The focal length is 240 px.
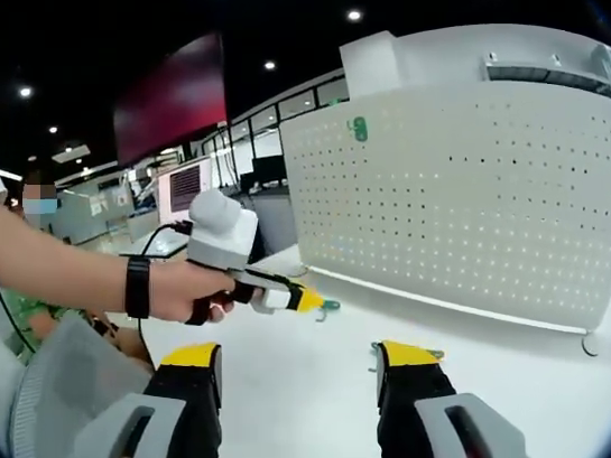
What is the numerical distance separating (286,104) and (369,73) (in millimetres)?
2334

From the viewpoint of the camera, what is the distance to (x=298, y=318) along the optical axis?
41.0 cm

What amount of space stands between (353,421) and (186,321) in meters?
0.218

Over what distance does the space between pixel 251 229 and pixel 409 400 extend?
0.214 m

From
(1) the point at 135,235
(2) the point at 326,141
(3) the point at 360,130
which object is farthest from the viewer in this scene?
(1) the point at 135,235

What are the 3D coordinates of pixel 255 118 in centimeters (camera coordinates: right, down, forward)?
(-113.9, -255.2, 493.0)

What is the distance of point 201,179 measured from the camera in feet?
2.554

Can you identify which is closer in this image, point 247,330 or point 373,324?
point 373,324

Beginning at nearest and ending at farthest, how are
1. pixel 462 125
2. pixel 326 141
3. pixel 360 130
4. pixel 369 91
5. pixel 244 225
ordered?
pixel 244 225 < pixel 462 125 < pixel 360 130 < pixel 326 141 < pixel 369 91

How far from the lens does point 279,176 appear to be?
9.946 feet

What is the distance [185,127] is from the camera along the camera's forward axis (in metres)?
0.623

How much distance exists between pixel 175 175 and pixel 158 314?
0.791 metres

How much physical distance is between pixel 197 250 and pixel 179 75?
2.288 feet

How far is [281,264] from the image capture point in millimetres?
656

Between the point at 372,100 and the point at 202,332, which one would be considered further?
the point at 202,332

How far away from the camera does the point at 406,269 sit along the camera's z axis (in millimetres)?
404

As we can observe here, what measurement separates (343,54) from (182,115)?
2.709 meters

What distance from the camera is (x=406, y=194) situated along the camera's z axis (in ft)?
1.200

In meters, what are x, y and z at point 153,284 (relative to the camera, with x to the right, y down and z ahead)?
(-0.144, 0.052, 0.186)

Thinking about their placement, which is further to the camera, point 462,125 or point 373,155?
point 373,155

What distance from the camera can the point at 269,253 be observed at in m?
2.748

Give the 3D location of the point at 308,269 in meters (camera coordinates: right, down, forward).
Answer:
(0.009, 0.104, 0.605)

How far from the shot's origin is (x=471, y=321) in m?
0.300
